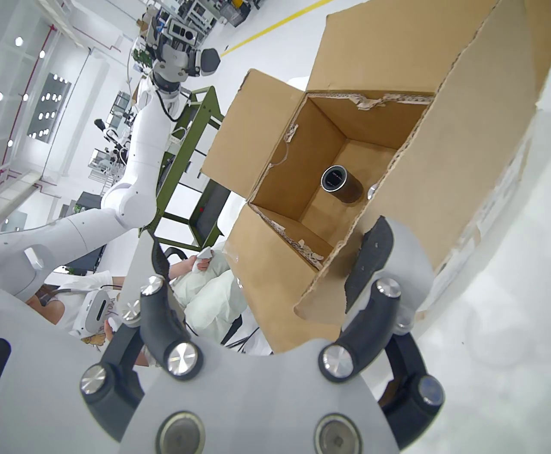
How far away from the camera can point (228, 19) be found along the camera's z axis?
350.2 cm

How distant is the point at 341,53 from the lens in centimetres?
29.3

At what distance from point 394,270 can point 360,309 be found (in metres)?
0.020

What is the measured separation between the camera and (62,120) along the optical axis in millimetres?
4733

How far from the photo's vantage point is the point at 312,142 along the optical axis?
412 mm

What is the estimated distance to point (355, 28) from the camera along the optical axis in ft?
0.888

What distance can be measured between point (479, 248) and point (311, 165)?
12.23 inches

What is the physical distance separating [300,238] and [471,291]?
0.244 metres

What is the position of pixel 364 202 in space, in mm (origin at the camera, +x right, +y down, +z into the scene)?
(186, -31, 389)

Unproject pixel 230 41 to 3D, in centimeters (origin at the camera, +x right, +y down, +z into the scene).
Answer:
(-65.6, -315.3, 350.3)

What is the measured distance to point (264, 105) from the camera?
14.81 inches

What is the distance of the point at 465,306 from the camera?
9.85 inches

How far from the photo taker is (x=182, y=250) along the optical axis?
1.059 m

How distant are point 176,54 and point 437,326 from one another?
2.193 feet

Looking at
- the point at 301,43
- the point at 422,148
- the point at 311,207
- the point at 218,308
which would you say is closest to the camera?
the point at 422,148

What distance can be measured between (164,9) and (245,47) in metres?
3.190

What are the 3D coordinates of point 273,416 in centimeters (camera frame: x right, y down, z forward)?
(0.2, 4.9, 4.7)

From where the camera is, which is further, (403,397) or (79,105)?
(79,105)

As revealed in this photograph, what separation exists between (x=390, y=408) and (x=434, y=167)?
162 millimetres

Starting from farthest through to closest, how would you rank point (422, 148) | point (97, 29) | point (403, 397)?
1. point (97, 29)
2. point (422, 148)
3. point (403, 397)

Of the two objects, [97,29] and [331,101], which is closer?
[331,101]

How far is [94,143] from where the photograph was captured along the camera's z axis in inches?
201.16

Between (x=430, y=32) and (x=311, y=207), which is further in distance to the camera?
(x=311, y=207)
